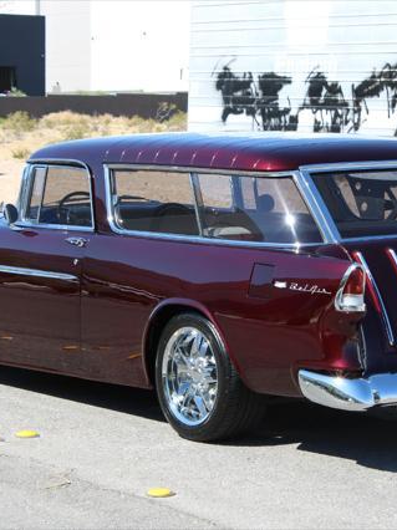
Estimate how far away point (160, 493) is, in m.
6.500
